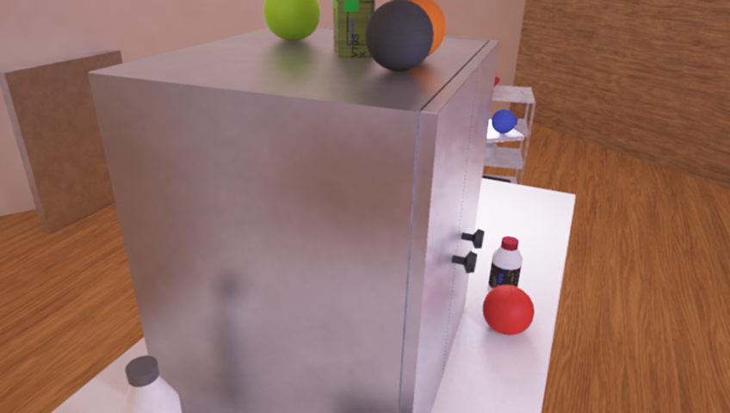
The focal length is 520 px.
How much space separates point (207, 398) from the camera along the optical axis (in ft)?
2.079

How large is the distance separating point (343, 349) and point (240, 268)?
13.1 cm

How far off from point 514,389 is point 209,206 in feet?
1.644

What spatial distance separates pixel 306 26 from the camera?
25.72 inches

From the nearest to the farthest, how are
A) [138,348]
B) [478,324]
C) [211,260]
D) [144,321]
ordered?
[211,260] < [144,321] < [138,348] < [478,324]

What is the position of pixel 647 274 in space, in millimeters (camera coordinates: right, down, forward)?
(1344, 325, 2477)

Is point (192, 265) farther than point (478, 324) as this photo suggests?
No

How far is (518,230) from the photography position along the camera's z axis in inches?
45.53

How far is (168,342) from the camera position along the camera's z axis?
2.017 ft

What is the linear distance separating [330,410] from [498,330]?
0.355 metres

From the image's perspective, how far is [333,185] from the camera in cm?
44.5

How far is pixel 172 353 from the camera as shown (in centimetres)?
62.0

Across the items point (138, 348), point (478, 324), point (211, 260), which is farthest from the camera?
point (478, 324)

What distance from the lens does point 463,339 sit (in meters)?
0.828

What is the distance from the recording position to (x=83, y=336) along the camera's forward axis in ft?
6.585

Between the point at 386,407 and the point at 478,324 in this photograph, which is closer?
the point at 386,407

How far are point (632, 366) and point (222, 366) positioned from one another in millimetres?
1801

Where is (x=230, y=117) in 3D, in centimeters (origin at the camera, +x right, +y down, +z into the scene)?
(-11.7, -7.7, 45.2)

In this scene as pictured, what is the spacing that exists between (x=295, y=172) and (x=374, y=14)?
0.566ft

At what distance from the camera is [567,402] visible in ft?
5.791

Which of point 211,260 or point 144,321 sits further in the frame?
point 144,321

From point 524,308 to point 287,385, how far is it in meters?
0.405

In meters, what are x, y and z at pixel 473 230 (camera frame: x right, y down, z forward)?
(0.168, 0.037, 0.810)
